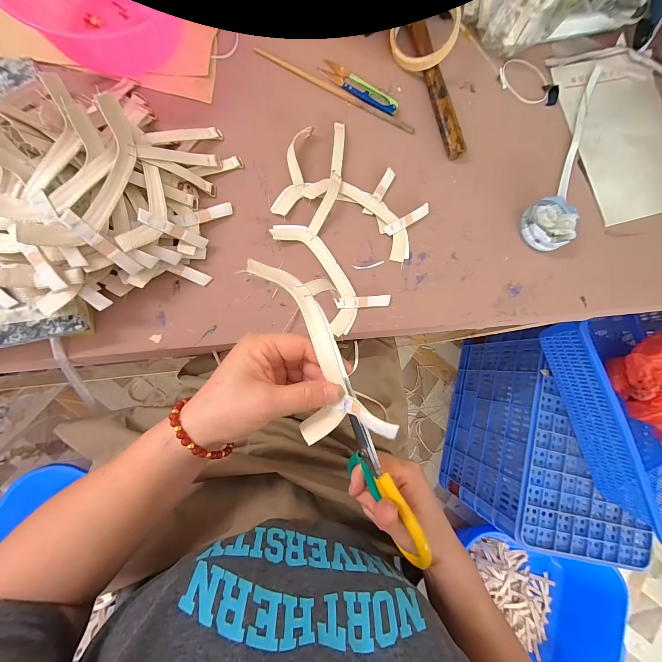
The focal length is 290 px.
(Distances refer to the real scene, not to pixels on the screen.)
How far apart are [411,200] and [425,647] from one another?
44.7 cm

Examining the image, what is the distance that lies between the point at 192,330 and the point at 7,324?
165 millimetres

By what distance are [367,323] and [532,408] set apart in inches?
26.13

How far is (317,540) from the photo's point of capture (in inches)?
10.64

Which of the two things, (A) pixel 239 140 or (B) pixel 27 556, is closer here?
(B) pixel 27 556

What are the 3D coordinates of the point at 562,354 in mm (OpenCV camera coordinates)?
(557, 57, 699)

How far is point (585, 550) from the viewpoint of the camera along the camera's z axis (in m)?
0.73

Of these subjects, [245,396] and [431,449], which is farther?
[431,449]

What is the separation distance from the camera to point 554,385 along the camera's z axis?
2.490ft

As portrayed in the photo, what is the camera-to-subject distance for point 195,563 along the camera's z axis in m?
0.22

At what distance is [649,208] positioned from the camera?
464 millimetres

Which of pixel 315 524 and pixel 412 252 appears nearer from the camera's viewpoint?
pixel 315 524

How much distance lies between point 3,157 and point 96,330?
16.9 cm

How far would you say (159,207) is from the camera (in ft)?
1.01

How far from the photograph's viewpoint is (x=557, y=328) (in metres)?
0.69

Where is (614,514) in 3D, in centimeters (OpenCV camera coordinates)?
(74.1, 47.8, 75.9)

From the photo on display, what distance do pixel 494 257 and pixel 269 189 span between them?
322 mm

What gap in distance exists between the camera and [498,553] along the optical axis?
99.2cm

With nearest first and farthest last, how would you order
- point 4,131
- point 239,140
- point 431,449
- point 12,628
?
point 12,628, point 4,131, point 239,140, point 431,449

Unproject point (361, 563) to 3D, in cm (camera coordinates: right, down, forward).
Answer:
(2.7, 20.3, 25.4)

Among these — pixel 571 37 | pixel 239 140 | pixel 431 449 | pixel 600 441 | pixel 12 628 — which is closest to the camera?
pixel 12 628

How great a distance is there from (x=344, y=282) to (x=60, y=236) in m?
0.28

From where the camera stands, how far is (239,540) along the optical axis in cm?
24.4
